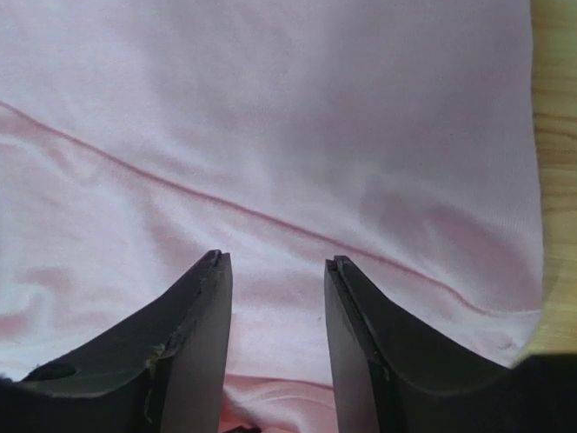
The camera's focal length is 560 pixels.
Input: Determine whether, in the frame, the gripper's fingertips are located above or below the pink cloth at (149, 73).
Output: below
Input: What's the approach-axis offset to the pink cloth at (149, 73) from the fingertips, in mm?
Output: 37
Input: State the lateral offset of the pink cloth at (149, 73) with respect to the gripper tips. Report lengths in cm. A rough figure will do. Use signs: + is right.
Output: -3
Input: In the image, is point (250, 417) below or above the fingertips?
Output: below
